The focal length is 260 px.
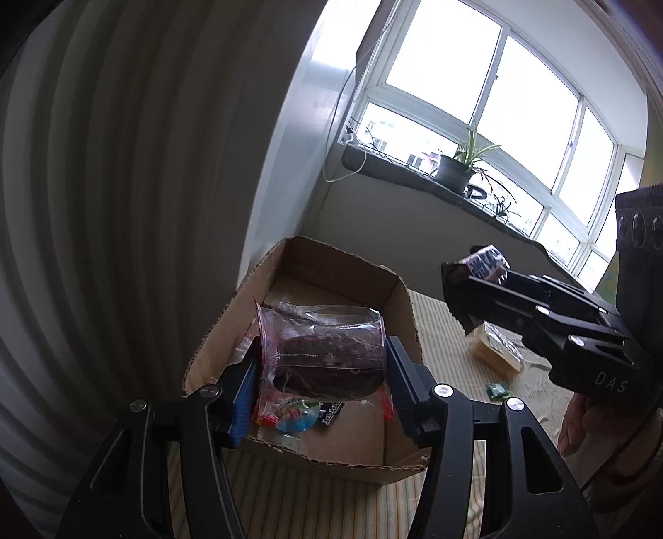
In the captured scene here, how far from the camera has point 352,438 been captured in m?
0.182

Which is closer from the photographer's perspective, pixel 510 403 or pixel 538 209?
pixel 510 403

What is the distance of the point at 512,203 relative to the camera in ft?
4.667

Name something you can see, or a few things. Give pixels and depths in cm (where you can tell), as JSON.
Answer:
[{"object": "box", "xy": [404, 315], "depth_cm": 28.1}, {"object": "clear-wrapped cake", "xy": [332, 357]}]

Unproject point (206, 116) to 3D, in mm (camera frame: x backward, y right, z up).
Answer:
(-133, -81, 107)

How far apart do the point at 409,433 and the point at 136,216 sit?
0.809 ft

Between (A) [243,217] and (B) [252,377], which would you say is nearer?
(B) [252,377]

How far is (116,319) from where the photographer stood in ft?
0.689

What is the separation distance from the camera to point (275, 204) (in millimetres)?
270

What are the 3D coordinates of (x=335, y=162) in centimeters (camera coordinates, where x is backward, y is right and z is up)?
(-73.3, 2.6, 34.8)

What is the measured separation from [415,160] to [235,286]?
149.2 centimetres

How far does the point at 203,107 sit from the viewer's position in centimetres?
13.0

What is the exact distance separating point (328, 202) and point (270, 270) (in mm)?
565

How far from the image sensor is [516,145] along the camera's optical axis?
1221mm

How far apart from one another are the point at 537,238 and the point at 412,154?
1225 mm

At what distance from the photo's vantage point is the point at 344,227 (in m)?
0.832

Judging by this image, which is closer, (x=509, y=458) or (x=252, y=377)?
(x=509, y=458)

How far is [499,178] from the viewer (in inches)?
53.40
